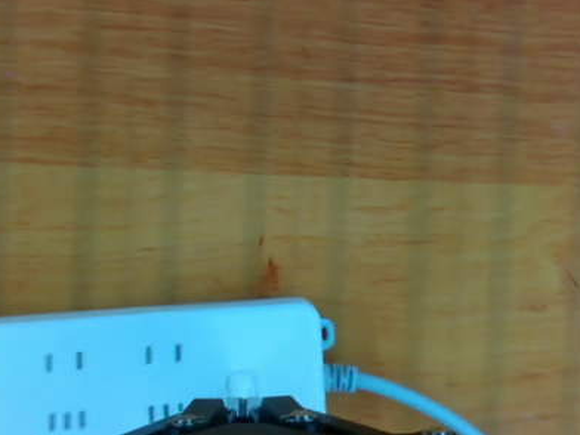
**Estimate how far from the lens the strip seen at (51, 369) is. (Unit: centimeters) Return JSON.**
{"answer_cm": 27.6}

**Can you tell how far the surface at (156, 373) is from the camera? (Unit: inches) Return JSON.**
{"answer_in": 11.1}

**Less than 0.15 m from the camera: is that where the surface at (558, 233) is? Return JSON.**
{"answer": false}

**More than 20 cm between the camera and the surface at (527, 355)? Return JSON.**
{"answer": true}

